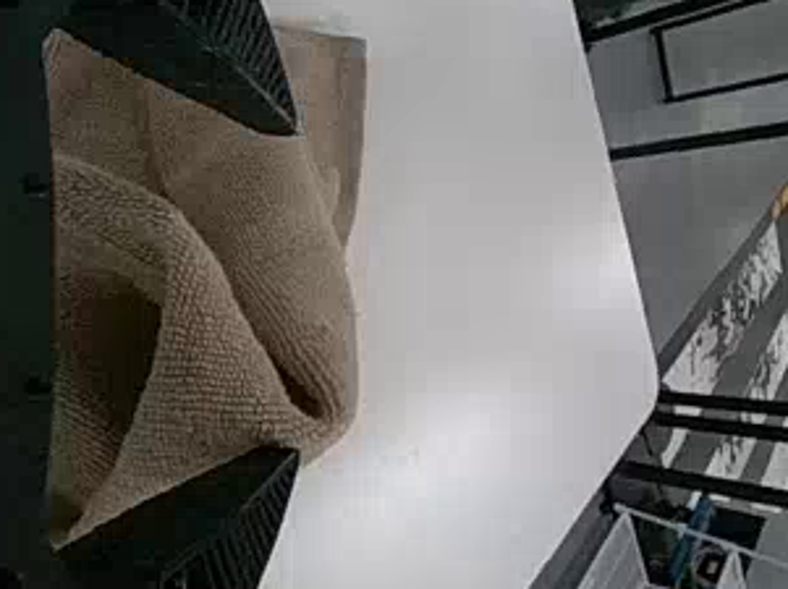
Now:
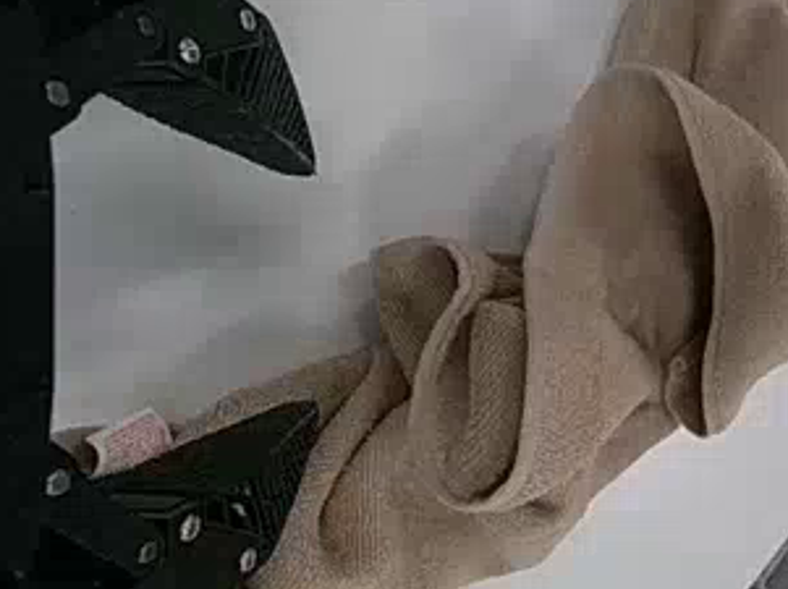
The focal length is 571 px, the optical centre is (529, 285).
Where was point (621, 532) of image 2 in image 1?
out of view
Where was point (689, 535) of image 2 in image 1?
out of view
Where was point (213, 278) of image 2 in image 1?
out of view
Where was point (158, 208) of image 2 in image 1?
out of view
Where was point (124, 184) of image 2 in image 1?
out of view
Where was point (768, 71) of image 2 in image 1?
[235, 141]
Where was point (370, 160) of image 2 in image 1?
out of view
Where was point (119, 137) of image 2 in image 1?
out of view
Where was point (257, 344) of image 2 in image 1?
out of view
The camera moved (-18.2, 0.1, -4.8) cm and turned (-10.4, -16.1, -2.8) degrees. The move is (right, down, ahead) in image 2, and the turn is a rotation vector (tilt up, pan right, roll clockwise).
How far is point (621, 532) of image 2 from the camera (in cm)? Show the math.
In image 1: out of view, so can't triangulate
Estimated depth ≈ 36.7 cm
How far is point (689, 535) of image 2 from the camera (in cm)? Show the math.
In image 1: out of view, so can't triangulate
Estimated depth ≈ 41.0 cm
